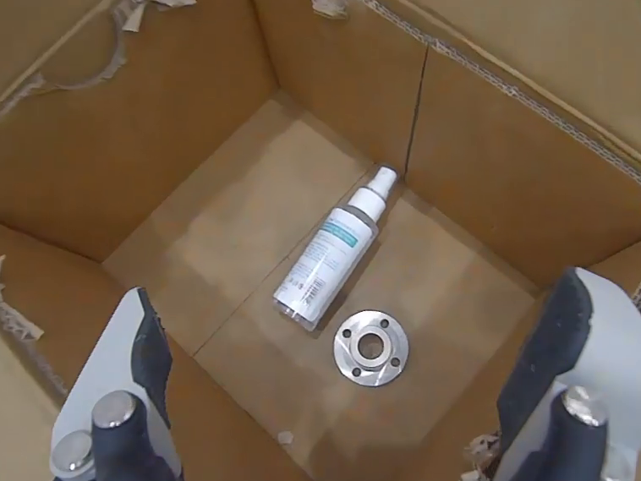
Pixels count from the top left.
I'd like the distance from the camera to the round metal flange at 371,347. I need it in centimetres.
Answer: 31.0
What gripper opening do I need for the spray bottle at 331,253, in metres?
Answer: 0.039
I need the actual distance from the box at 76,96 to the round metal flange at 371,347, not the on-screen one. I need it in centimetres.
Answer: 24.8
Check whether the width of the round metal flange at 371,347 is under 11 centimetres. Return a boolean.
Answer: True
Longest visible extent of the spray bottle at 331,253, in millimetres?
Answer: 137
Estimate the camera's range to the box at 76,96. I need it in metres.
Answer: 0.227
